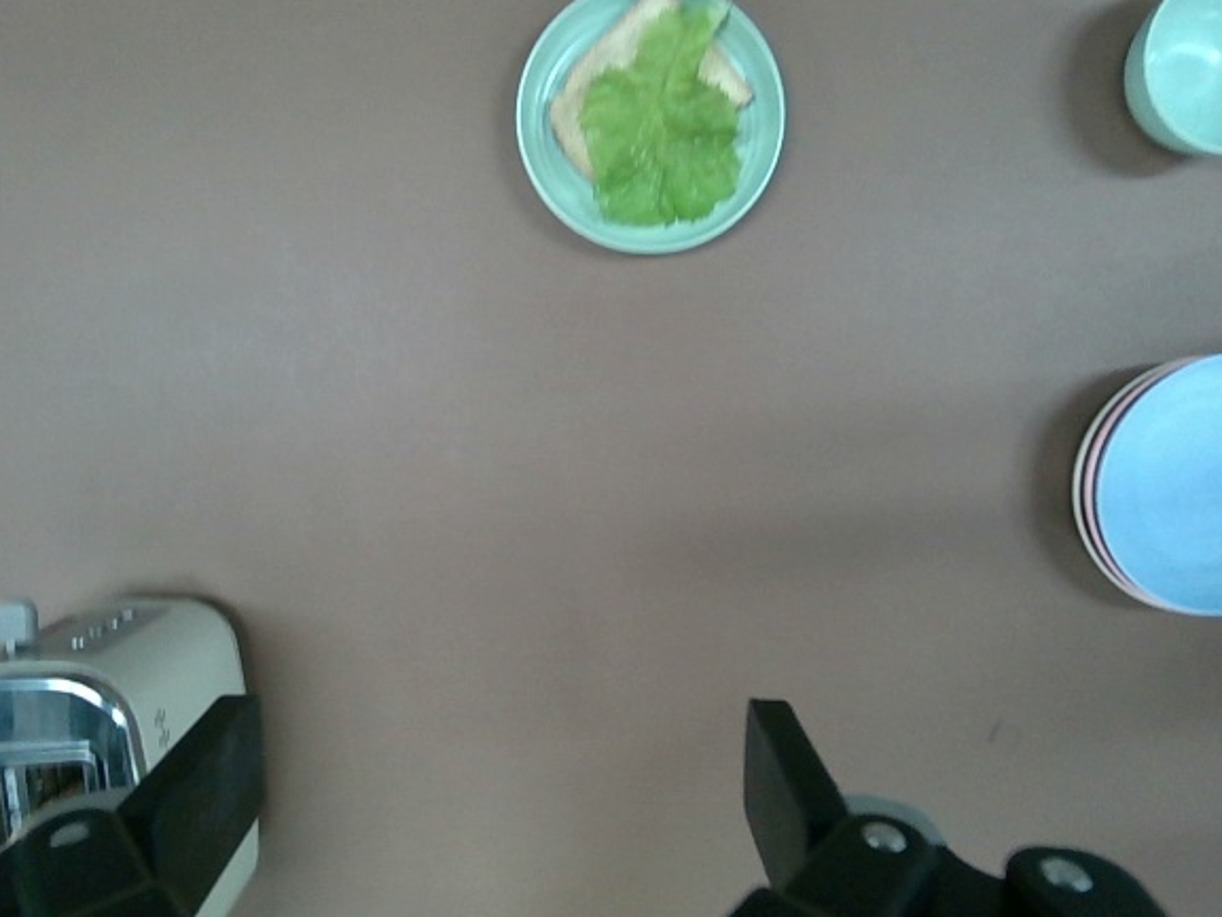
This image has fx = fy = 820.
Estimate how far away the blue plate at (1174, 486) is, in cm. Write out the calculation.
Actual span: about 16.9 cm
Edges: (1160, 380), (1160, 604)
Apparent span = 604 - 380 = 224 px
Distance = focal length * actual span / apparent span = 820 * 16.9 / 224 = 61.9 cm
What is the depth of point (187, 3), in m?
0.62
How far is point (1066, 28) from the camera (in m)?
0.62
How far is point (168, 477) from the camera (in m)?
0.65
